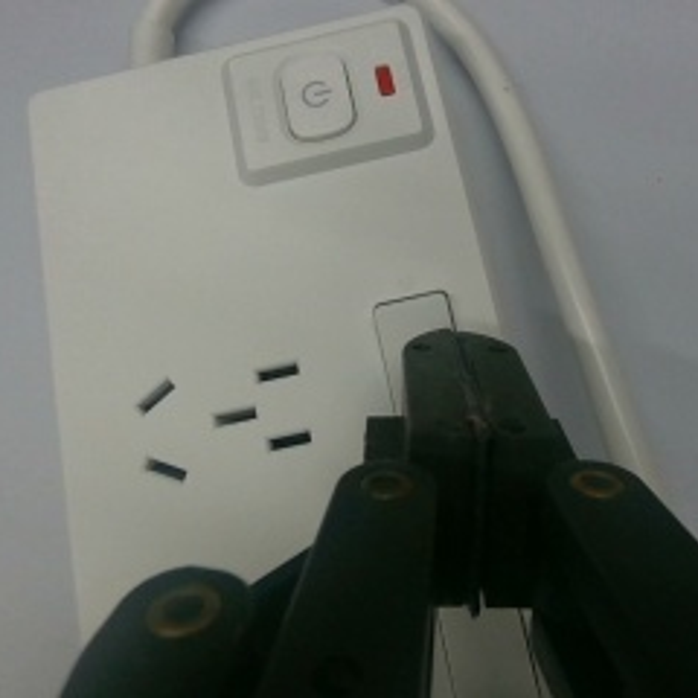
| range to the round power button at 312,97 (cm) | 12.2 |
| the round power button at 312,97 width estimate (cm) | 1.4 |
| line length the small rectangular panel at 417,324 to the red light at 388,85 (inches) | 1.9 |
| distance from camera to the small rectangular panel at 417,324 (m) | 0.114 |
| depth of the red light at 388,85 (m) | 0.122 |
